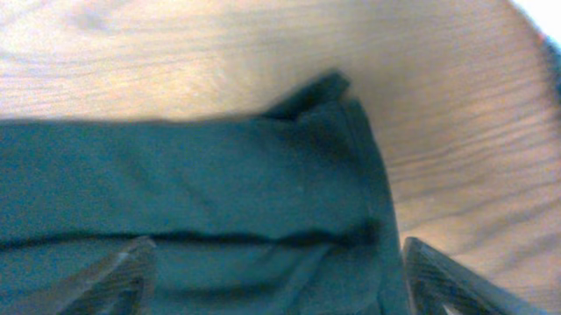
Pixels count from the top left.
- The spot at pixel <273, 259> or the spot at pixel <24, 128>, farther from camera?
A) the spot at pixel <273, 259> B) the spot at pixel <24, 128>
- B)
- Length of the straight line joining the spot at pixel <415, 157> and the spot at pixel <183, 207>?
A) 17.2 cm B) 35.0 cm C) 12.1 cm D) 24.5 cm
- A)
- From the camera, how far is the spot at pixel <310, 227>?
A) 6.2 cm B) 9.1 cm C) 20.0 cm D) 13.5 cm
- C)
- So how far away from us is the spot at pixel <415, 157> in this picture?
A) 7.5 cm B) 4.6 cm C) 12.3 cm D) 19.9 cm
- D)
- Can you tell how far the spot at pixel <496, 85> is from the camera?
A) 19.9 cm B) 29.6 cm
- A)
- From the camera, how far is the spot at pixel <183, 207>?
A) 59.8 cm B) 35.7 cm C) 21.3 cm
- C)
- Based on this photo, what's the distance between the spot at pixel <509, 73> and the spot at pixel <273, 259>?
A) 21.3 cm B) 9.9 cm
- A)
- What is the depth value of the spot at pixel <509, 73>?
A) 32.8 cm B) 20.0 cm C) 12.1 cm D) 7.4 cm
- B)
